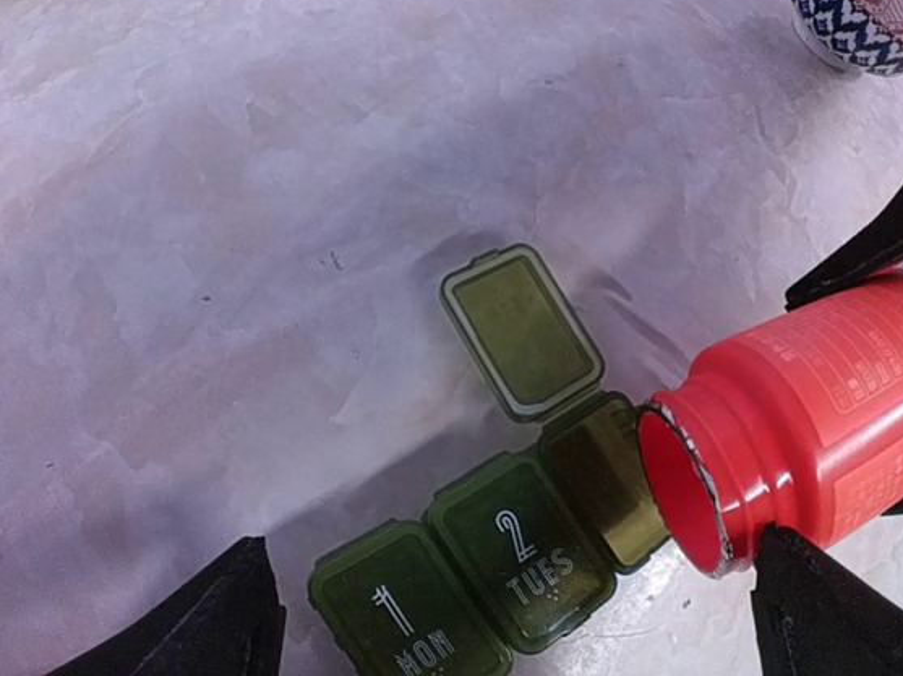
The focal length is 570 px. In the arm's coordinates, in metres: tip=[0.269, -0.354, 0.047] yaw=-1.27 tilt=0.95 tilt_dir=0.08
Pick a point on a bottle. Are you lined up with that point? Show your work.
Bottle: pixel (809, 420)
Where the gripper would land, going straight down: (490, 569)
Gap right in the image ≈ 0.044 m
Gap up in the image ≈ 0.021 m
Image right, in the arm's axes = (cos(yaw), sin(yaw)) = (cos(-1.27), sin(-1.27)) = (0.296, -0.955)
Image up, in the arm's axes = (-sin(yaw), cos(yaw)) = (0.955, 0.296)
Move = gap right × image right + gap up × image up = 0.044 × (0.296, -0.955) + 0.021 × (0.955, 0.296) = (0.033, -0.036) m
Goal = tip + move = (0.269, -0.354) + (0.033, -0.036) = (0.302, -0.390) m
Length of the move = √(0.033² + (-0.036)²) = 0.049 m
Lined up (within 0.02 m)? 0.049 ≥ 0.02, so no
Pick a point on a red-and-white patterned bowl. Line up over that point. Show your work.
Red-and-white patterned bowl: pixel (856, 20)
Where the gripper would land, going straight down: (490, 569)
Gap right in the image ≈ 0.191 m
Gap up in the image ≈ 0.233 m
Image right, in the arm's axes = (cos(yaw), sin(yaw)) = (cos(-1.27), sin(-1.27)) = (0.296, -0.955)
Image up, in the arm's axes = (-sin(yaw), cos(yaw)) = (0.955, 0.296)
Move = gap right × image right + gap up × image up = 0.191 × (0.296, -0.955) + 0.233 × (0.955, 0.296) = (0.279, -0.113) m
Goal = tip + move = (0.269, -0.354) + (0.279, -0.113) = (0.548, -0.467) m
Length of the move = √(0.279² + (-0.113)²) = 0.301 m
Lined up before the move (within 0.02 m)? 0.301 ≥ 0.02, so no
